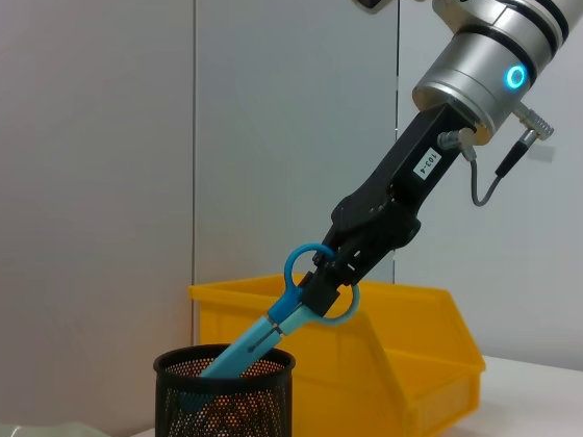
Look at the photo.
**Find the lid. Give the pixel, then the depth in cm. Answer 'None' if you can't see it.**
None

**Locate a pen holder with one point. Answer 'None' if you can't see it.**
<224, 409>

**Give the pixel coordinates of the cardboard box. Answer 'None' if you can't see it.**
None

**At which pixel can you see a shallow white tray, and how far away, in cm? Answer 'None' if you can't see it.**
None

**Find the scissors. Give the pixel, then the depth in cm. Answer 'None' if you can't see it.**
<259, 331>, 38.3 centimetres

